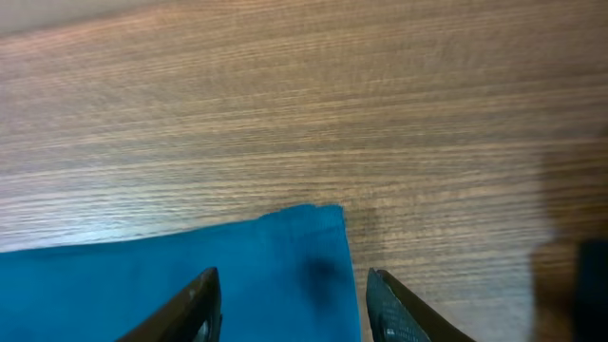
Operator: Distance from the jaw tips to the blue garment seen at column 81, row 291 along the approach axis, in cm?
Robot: Around 3.7 centimetres
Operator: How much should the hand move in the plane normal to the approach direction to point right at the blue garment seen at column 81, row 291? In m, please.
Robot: Left by 0.106 metres, down by 0.043 metres
